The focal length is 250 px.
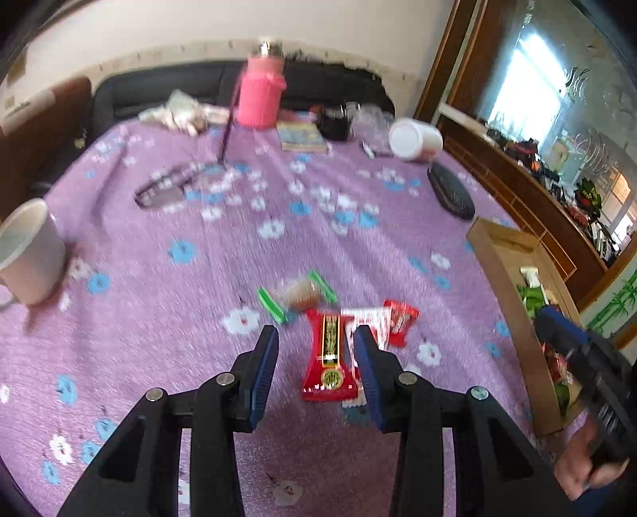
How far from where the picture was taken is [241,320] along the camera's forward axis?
6.52 inches

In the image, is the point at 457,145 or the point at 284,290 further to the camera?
the point at 457,145

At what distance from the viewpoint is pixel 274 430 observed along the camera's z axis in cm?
12.2

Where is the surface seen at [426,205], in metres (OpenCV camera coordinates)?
(0.165, -0.094, 0.337)

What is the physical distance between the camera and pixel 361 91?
117.6 centimetres

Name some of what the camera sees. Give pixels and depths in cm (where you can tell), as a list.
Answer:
- white-red packet (368, 322)
- book (303, 137): 39.1 cm
- black case (452, 193): 33.0 cm
- purple flowered cloth (199, 278): 17.9 cm
- tray (502, 259)
- small red packet (402, 320): 17.8 cm

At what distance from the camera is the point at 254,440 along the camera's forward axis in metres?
0.115

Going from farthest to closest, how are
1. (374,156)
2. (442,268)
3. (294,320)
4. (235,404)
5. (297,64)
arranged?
1. (297,64)
2. (374,156)
3. (442,268)
4. (294,320)
5. (235,404)

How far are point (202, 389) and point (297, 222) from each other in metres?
0.193

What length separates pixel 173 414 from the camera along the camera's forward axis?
0.062 meters

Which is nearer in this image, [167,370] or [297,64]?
[167,370]

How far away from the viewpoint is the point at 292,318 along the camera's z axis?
177 mm

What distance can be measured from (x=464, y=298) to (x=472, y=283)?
1.50 inches

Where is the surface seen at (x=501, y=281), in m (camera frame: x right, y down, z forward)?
(0.226, 0.017, 0.238)

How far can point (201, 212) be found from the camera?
22.4cm

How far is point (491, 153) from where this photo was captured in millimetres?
834

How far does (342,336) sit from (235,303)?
8.1 centimetres

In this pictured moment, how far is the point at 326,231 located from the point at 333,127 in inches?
11.34
